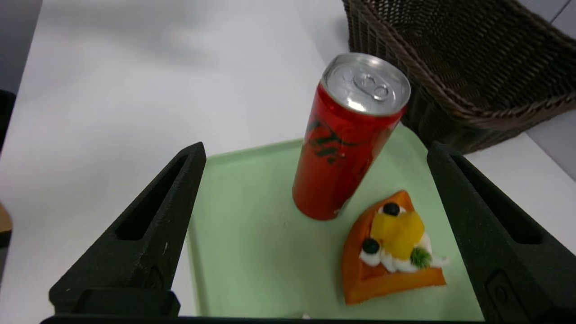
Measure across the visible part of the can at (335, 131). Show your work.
Actual size ≈ 5.3 cm
Edge pixels: (309, 116), (377, 156)
Size in the image = √((377 - 309)² + (156 - 116)²) = 79 px
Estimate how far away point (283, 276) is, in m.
0.249
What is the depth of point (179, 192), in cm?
9.2
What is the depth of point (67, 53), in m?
0.390
